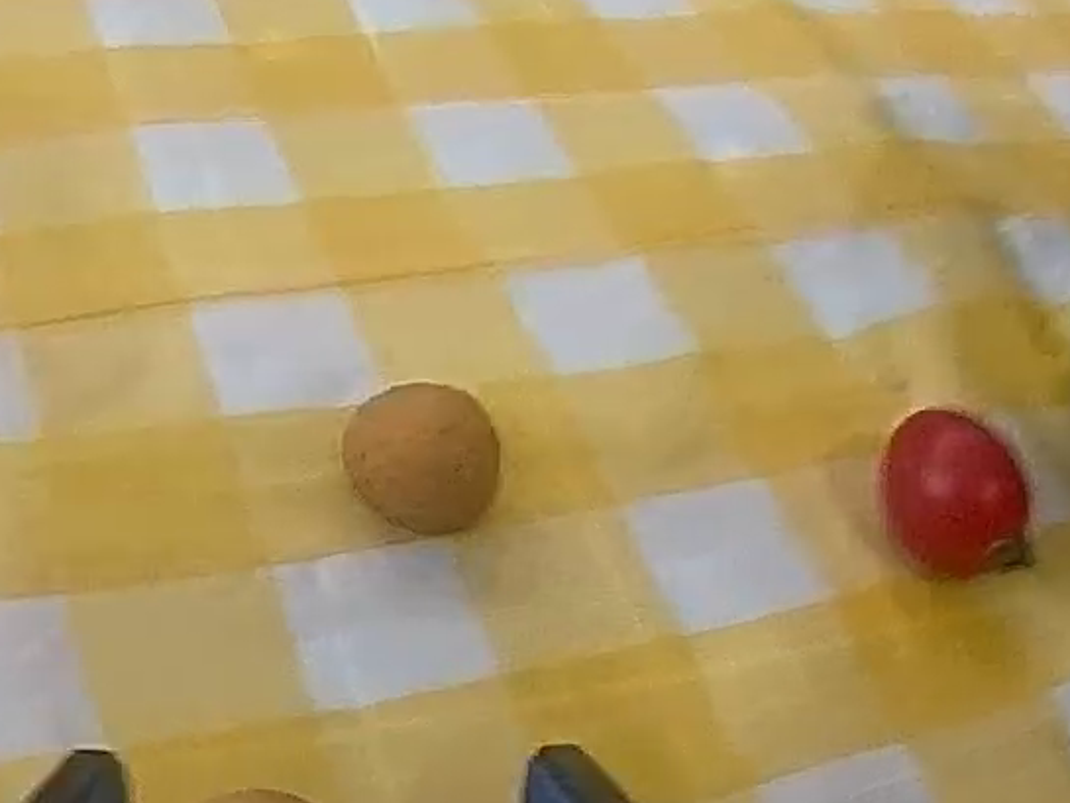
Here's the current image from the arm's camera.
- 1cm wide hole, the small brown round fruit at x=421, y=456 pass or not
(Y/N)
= N
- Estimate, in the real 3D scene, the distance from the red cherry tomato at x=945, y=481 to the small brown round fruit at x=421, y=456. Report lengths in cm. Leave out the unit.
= 9.3
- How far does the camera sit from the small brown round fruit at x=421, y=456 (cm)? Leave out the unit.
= 23.7
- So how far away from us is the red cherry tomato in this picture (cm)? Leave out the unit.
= 24.0
